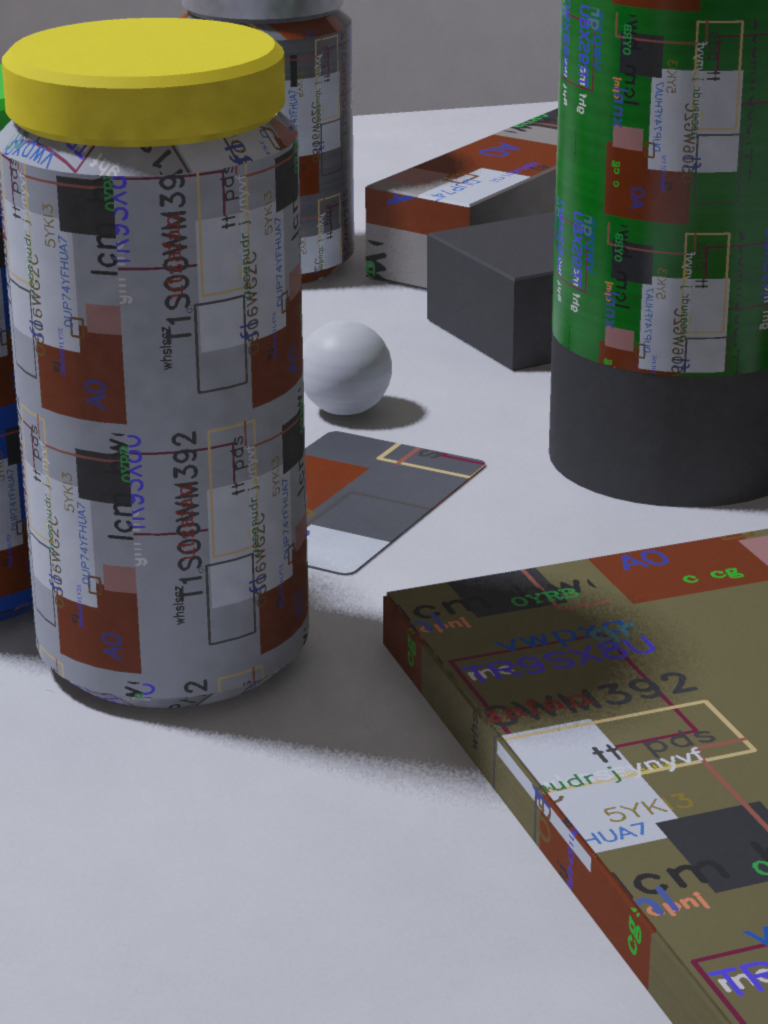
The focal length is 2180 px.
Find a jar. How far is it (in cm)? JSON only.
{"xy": [158, 354], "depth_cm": 47.7}
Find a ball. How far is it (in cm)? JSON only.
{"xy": [346, 367], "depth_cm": 67.0}
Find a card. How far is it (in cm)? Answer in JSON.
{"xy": [371, 495], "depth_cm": 63.0}
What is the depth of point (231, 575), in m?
0.504
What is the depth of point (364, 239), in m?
0.854
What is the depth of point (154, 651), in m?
0.507
